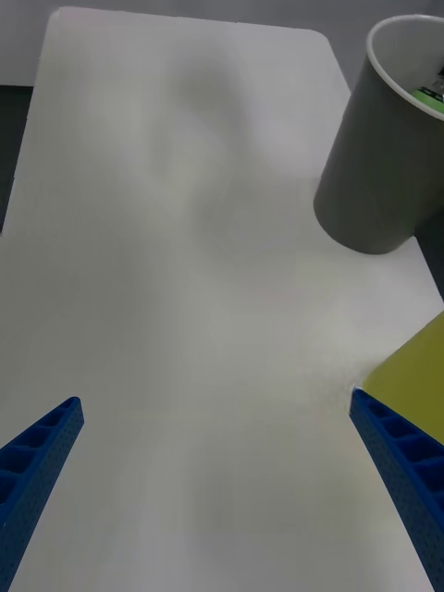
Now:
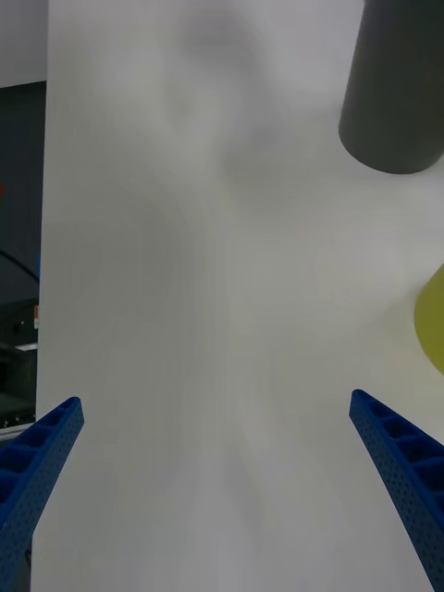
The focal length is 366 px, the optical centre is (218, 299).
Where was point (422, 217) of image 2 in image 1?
[380, 300]
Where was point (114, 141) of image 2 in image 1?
[91, 175]
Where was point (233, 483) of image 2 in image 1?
[162, 564]
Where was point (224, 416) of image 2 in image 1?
[162, 487]
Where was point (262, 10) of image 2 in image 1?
[256, 75]
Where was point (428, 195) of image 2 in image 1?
[388, 279]
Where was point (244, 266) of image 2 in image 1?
[205, 326]
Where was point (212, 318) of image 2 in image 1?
[164, 377]
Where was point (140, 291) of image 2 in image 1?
[93, 339]
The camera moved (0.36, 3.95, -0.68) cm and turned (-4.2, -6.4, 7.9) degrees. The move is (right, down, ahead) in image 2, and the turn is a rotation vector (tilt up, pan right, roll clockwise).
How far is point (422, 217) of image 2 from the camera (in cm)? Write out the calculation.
Match in image 1: (380, 300)
Lens distortion: small
Corrected for the turn = (380, 300) rotated by (4.2, 6.4, -7.9) degrees = (429, 246)
Parallax in y = 246 - 217 = 29 px
Pixels from centre = 246 - 299 = -53 px
Depth = (focal length · move down - pixels from centre · move ahead) / parallax = (366 · 3.95 - (-53) · (-0.68)) / 29 = (1445.7 - 36.04) / 29 = 1409.66 / 29 = 48.6 cm
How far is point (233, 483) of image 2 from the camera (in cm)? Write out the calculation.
Match in image 1: (162, 564)
Lens distortion: too large to triangulate
Estimated depth ≈ 35.2 cm
